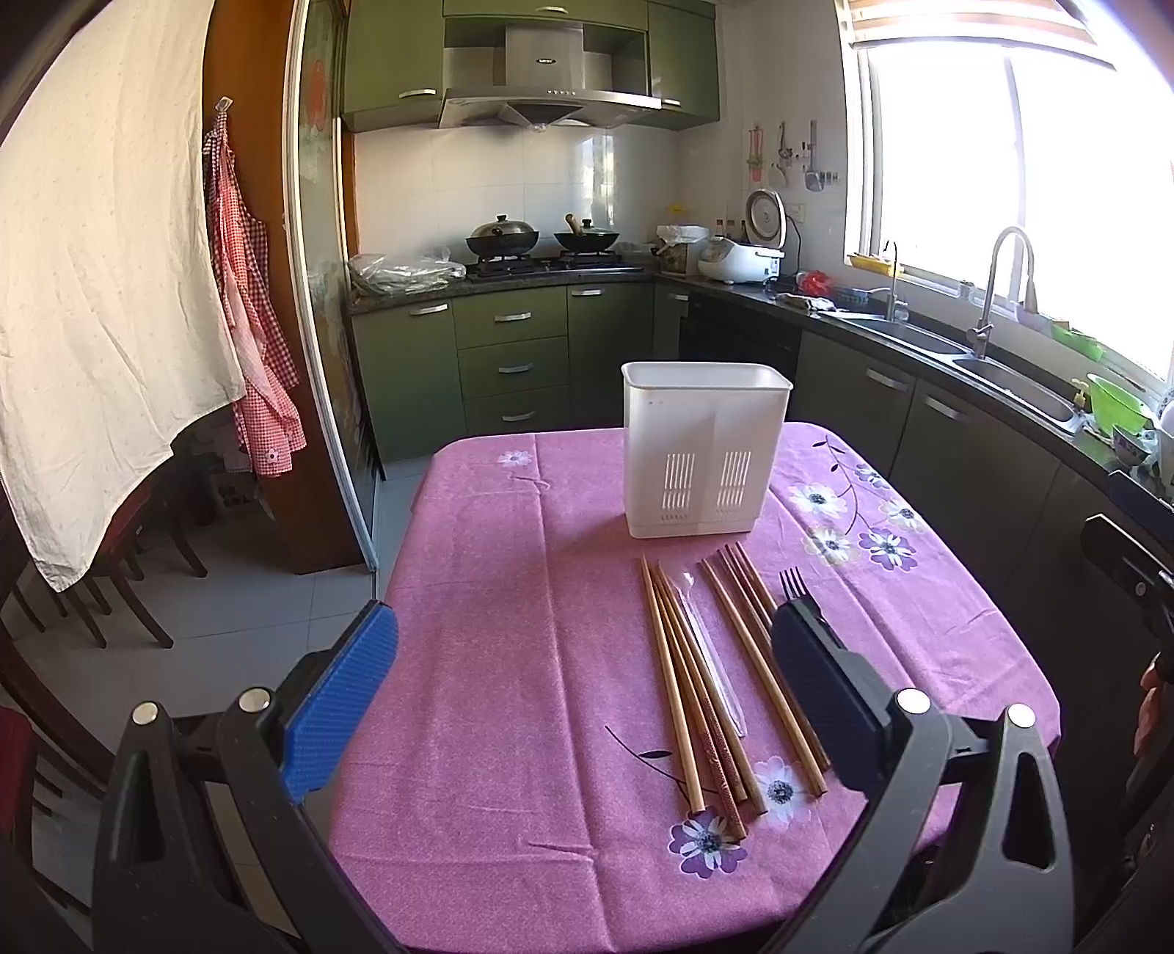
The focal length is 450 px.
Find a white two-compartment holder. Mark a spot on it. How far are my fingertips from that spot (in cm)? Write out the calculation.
Where the fingertips would meet: at (581, 598), depth ≈ 13.1 cm
White two-compartment holder: at (703, 425), depth ≈ 36.4 cm
Ahead = object depth - fingertip depth = 36.4 - 13.1 = 23.3 cm
Right of the fingertips ≈ 10.0 cm
Down from the fingertips ≈ -8.0 cm
Distance = sqrt(ahead^2 + right^2 + down^2) = sqrt(23.3^2 + 10.0^2 + (-8.0)^2) = 26.6 cm
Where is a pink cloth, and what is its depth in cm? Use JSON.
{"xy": [499, 820], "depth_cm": 21.0}
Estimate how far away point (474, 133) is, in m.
1.671
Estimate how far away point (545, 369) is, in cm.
189.1
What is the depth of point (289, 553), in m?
1.316
